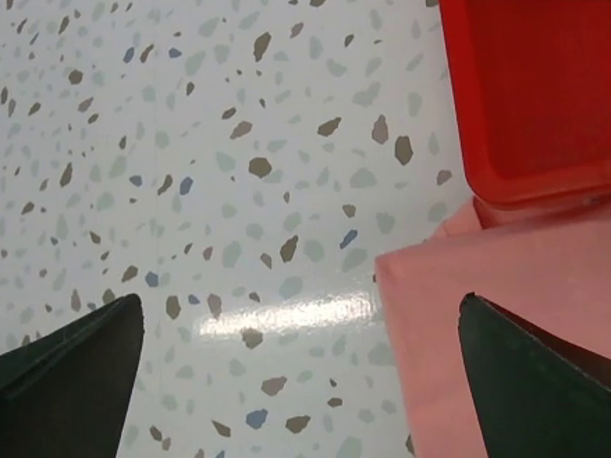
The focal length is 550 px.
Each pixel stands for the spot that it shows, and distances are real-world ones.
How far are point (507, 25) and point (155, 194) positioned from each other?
0.972 feet

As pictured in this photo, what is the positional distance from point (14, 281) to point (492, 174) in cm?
46.3

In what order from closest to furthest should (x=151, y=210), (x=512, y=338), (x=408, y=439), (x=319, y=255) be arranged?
(x=512, y=338) < (x=408, y=439) < (x=319, y=255) < (x=151, y=210)

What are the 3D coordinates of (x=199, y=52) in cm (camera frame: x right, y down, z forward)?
(-9.1, -15.1, 47.2)

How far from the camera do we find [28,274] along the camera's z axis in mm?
518

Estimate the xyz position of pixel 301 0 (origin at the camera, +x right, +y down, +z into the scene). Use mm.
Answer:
(-3, -179, 434)

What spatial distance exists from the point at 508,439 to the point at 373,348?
23.9cm

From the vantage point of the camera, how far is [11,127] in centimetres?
57.7

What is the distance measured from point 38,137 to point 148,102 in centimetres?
14.6

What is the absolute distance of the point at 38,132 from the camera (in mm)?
553

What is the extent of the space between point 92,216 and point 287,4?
25.0cm

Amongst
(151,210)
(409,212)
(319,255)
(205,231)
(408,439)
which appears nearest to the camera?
(408,439)

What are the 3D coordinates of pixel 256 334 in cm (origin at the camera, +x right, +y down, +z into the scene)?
(-3.5, 7.6, 39.1)

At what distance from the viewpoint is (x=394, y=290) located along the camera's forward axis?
0.310 metres

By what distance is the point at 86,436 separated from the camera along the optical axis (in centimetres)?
11.0

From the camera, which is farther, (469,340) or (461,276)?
(461,276)

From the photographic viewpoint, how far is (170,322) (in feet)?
1.407

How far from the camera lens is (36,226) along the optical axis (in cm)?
52.6

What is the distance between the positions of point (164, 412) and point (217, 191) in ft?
0.576

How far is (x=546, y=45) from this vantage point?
32.9 centimetres

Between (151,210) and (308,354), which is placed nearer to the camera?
(308,354)

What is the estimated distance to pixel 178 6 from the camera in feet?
1.625

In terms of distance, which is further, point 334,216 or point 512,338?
point 334,216
